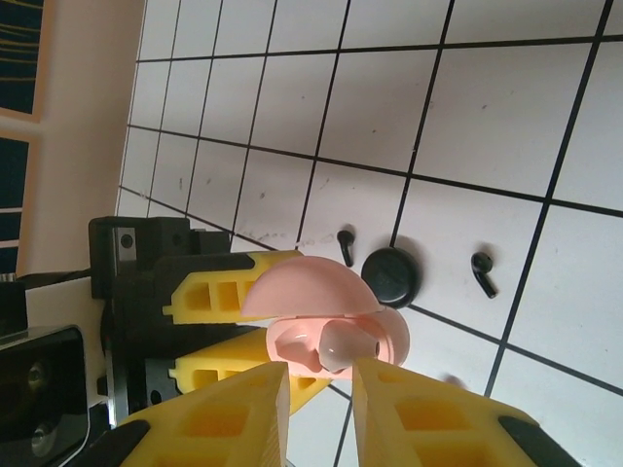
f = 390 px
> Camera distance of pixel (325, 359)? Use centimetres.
11 cm
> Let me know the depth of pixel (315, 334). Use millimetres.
118 mm
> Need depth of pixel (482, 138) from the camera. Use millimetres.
272 mm
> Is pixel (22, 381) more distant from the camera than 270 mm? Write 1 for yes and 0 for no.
0
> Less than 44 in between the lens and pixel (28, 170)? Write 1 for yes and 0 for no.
1
